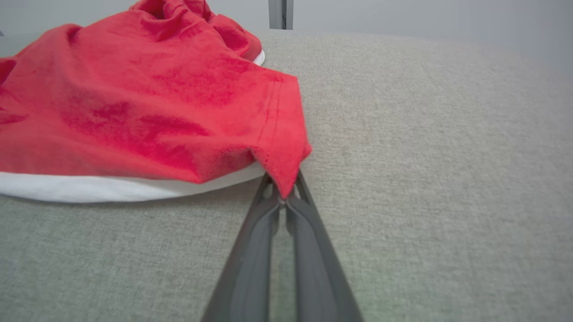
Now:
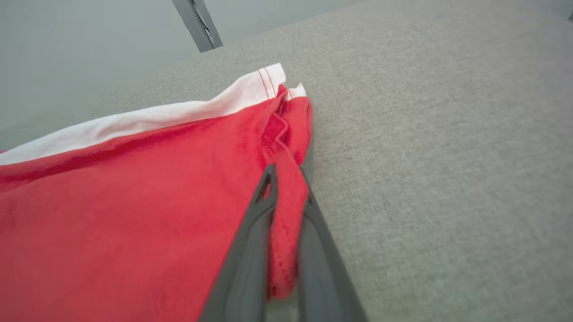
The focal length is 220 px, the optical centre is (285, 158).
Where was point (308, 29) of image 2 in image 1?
[399, 41]
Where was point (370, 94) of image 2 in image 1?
[457, 98]
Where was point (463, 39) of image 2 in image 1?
[530, 89]
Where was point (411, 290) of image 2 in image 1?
[487, 222]
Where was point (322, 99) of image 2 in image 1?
[417, 89]
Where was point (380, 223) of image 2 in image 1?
[465, 177]
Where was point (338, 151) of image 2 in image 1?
[431, 125]
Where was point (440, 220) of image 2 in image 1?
[509, 188]
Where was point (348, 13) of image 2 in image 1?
[434, 41]
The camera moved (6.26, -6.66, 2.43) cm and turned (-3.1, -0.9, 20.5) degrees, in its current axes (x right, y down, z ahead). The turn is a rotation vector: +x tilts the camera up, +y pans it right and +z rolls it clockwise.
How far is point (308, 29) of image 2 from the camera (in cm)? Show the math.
Match in image 1: (399, 41)
Lens distortion: small
With the camera's turn undone = (399, 41) rotated by (3.1, 0.9, -20.5) degrees = (355, -10)
Parallax in x = 355 - 308 = 47 px
Pixels from centre = 355 - 285 = 70 px
Depth = (focal length * move right - pixels from centre * move ahead) / parallax = (220 * 6.26 - 70 * 2.43) / 47 = (1377.2 - 170.1) / 47 = 1207.1 / 47 = 25.7 cm
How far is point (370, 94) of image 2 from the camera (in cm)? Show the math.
Match in image 1: (457, 98)
Lens distortion: small
With the camera's turn undone = (457, 98) rotated by (3.1, 0.9, -20.5) degrees = (431, 25)
Parallax in y = 25 - 94 = -69 px
Pixels from centre = 25 - 158 = -133 px
Depth = (focal length * move down - pixels from centre * move ahead) / parallax = (220 * (-6.66) - (-133) * 2.43) / (-69) = (-1465.2 - (-323.19)) / (-69) = -1142.01 / (-69) = 16.6 cm
